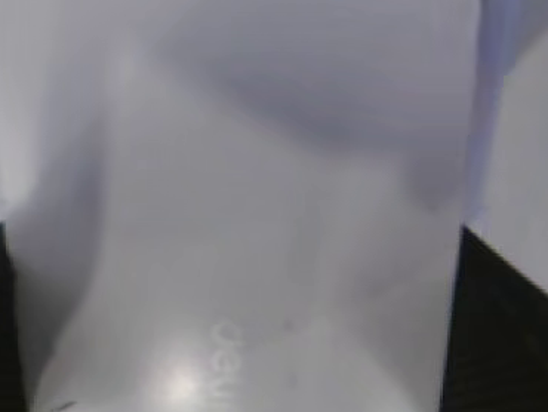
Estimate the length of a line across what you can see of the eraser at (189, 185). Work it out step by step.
Physical size ≈ 6.0 cm
Edges: (2, 185), (456, 185)
Size in the image = 456 - 2 = 454 px
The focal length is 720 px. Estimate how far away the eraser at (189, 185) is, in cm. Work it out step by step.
Depth = focal length * physical size / size in the image = 720 * 6.0 / 454 = 9.5 cm
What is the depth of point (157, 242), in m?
0.098
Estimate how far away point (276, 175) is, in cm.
9.5
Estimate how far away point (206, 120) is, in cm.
9.3
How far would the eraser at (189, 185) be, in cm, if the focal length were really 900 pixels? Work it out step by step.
Depth = focal length * physical size / size in the image = 900 * 6.0 / 454 = 11.9 cm
